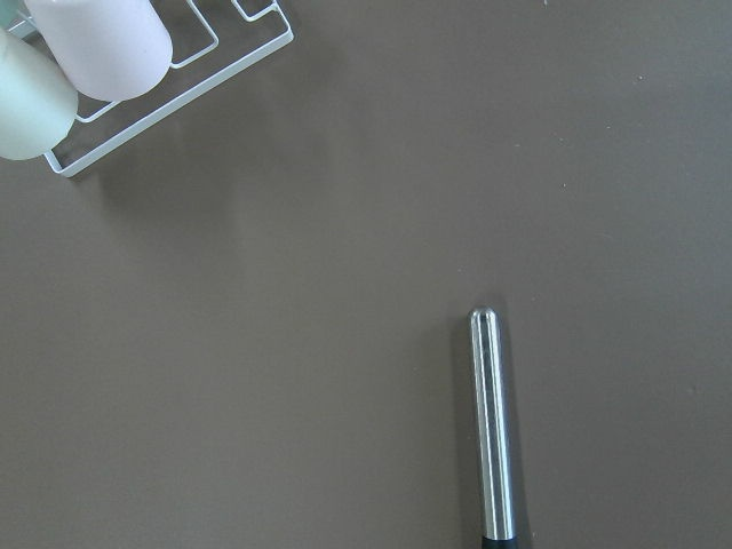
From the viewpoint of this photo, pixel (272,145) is 44.5cm away.
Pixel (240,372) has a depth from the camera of 43.6cm.
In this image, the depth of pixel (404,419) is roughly 42.7cm.
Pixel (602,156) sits 43.1cm from the camera.
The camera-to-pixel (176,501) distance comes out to 43.3cm.
